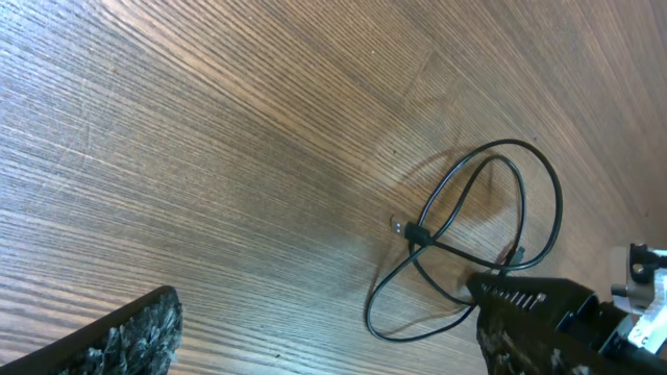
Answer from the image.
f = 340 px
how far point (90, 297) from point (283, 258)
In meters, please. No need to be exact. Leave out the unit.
0.10
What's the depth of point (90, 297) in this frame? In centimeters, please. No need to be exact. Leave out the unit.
17
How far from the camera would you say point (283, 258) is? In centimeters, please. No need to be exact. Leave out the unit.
22
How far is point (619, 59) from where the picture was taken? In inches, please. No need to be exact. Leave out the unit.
13
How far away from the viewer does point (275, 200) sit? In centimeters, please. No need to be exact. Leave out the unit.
20
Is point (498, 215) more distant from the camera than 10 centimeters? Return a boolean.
True
